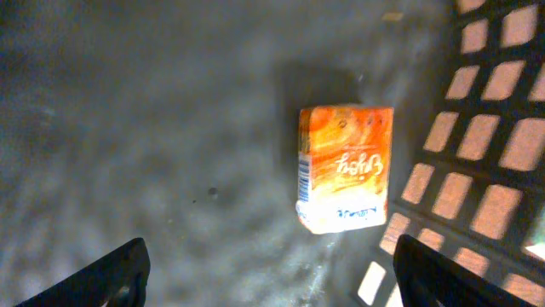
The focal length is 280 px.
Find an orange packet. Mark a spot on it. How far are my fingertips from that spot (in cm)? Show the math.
Where the fingertips would meet: pixel (270, 252), depth ≈ 9.5 cm
Orange packet: pixel (345, 132), depth ≈ 16.1 cm
Forward = object depth - fingertip depth = 16.1 - 9.5 = 6.6 cm
Right of the fingertips ≈ 4.2 cm
Down from the fingertips ≈ -4.6 cm
Distance = √(forward² + right² + down²) = √(6.6² + 4.2² + (-4.6)²) = 9.1 cm
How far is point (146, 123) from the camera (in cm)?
15.4
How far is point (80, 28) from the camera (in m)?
0.14
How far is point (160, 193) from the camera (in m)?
0.17
